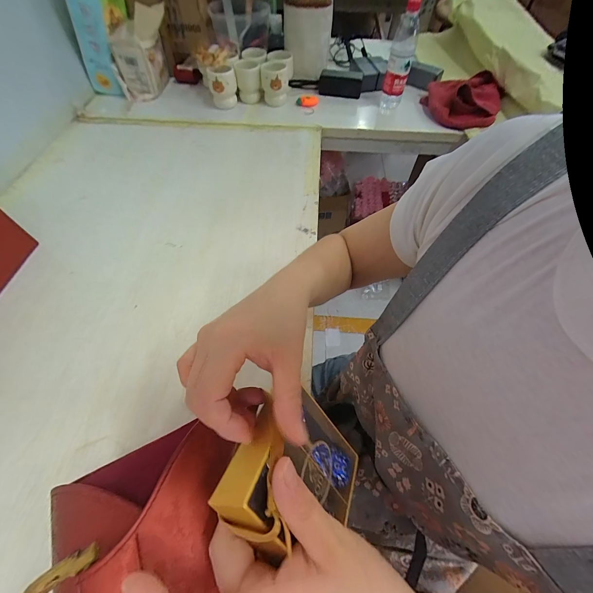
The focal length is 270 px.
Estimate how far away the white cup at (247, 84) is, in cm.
81.3
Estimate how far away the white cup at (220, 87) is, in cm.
78.7
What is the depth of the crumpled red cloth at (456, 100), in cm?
78.0
